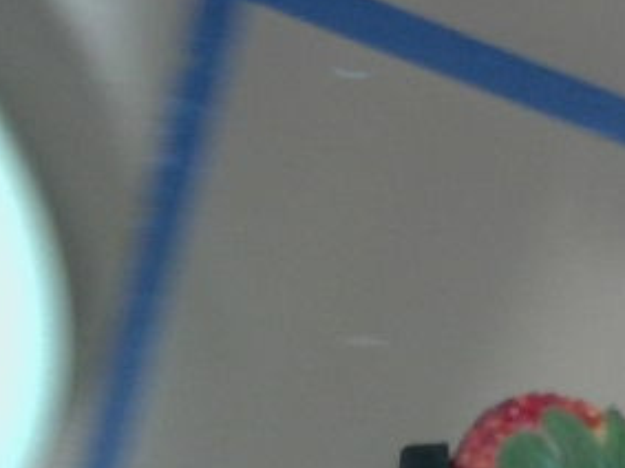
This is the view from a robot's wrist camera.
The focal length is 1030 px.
distance from camera to the point at (34, 58) - 230 mm
Distance (the point at (361, 235), the point at (535, 160)) - 45 mm
the point at (542, 307) range from camera - 245 mm
the point at (385, 224) observed depth - 240 mm
viewer distance to the point at (361, 235) - 243 mm
the point at (471, 135) depth (from camera) - 226 mm
viewer distance to the point at (535, 160) - 227 mm
camera depth of the point at (325, 43) - 222 mm
